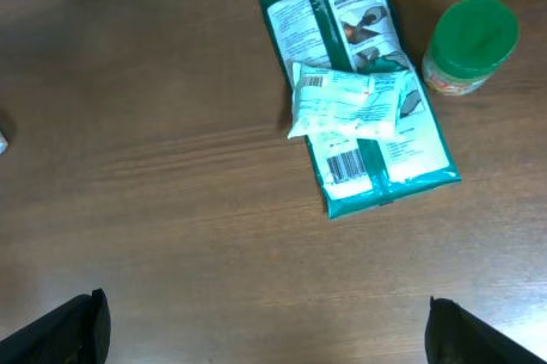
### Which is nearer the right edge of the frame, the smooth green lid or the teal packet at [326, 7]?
the smooth green lid

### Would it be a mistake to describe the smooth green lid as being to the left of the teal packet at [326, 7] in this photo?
yes

